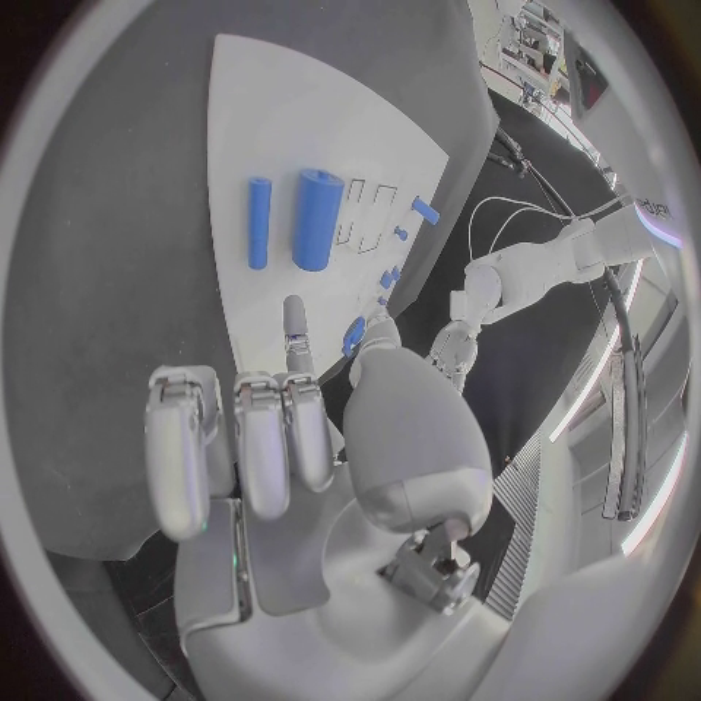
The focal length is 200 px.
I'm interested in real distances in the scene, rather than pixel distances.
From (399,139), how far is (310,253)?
15.3cm

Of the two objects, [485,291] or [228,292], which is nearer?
[228,292]

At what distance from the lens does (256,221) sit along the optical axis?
10.6 centimetres

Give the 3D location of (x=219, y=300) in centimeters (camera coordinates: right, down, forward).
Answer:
(-9.7, -3.1, 13.4)

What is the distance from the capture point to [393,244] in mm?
298

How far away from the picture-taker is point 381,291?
0.403 metres

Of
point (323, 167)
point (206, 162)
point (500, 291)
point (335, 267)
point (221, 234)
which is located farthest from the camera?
point (500, 291)

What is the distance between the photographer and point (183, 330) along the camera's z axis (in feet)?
0.392

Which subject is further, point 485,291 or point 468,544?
point 468,544

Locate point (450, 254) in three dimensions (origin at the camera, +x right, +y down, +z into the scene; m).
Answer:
(0.472, -0.335, 0.759)

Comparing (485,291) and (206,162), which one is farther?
(485,291)

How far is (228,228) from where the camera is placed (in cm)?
10.4

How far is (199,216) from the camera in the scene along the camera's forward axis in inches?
3.47

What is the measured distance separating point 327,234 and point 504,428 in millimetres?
1233

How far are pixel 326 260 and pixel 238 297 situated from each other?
74 millimetres

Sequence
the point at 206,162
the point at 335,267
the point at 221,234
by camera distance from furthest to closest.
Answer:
the point at 335,267
the point at 221,234
the point at 206,162

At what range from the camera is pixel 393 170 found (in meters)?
0.187

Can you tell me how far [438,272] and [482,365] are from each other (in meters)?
0.436

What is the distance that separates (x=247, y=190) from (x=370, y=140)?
4.69 inches

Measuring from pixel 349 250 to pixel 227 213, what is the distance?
0.152 metres

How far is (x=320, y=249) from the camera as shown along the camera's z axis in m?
0.140

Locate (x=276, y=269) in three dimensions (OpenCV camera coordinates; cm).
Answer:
(-5.8, -5.5, 15.7)

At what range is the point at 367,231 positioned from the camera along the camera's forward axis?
21.3 cm
